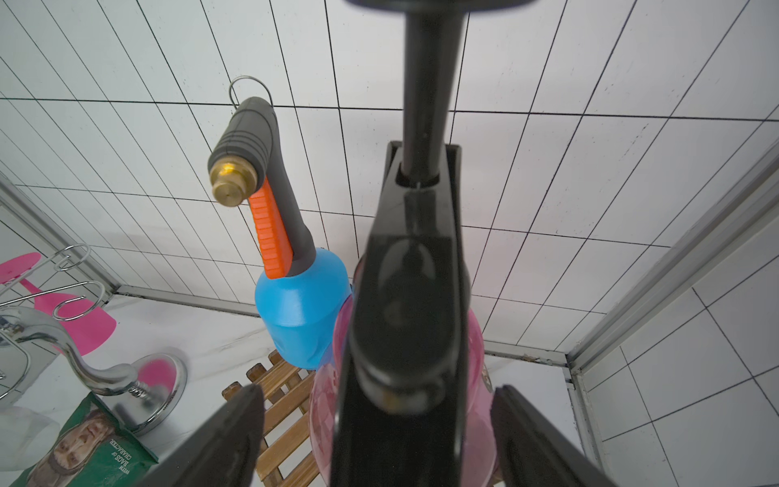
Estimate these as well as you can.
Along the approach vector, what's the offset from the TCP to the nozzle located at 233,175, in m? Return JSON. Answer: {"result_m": 0.07}
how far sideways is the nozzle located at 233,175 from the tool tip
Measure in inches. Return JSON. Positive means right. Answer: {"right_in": -3}
